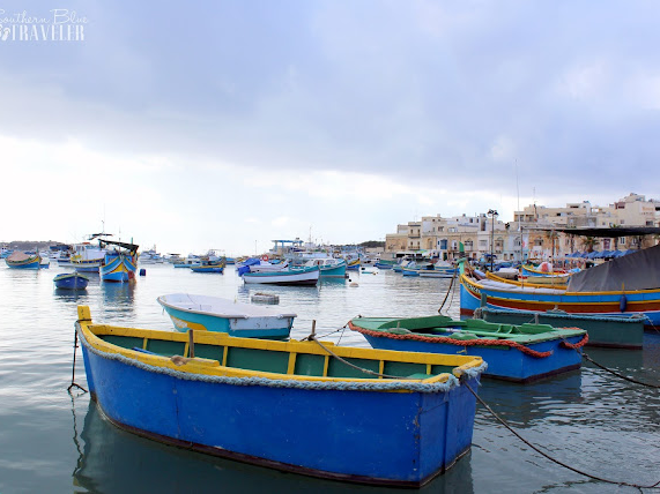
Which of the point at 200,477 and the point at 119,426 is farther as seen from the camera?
the point at 119,426

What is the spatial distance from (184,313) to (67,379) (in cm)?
564

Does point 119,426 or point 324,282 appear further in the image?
point 324,282

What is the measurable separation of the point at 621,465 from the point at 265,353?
5.24 metres

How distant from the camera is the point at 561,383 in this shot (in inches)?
477

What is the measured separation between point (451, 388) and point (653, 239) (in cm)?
6644

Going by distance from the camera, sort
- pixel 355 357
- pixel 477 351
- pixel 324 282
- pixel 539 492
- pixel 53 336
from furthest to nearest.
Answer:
pixel 324 282
pixel 53 336
pixel 477 351
pixel 355 357
pixel 539 492

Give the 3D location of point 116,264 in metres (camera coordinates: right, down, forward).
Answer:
(-18.75, 1.58, 49.64)

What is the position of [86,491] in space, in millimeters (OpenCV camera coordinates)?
(-2958, 2969, 6874)

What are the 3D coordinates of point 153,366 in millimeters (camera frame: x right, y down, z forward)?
(-2371, 1607, 7577)

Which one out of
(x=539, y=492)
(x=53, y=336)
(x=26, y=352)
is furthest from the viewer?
(x=53, y=336)

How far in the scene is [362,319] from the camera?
589 inches

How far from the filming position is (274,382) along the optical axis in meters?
6.50

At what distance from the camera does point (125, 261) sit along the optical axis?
50.4m

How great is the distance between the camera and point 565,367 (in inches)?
512

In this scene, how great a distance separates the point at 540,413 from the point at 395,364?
3787mm

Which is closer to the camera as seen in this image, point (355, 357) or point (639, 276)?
point (355, 357)

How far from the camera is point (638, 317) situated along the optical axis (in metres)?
16.6

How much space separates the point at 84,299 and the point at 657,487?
32.4 metres

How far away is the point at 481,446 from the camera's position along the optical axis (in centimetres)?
816

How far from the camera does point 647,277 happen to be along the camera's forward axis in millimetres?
19980

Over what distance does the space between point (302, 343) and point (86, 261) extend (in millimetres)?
71107

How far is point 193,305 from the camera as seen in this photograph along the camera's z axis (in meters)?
19.9
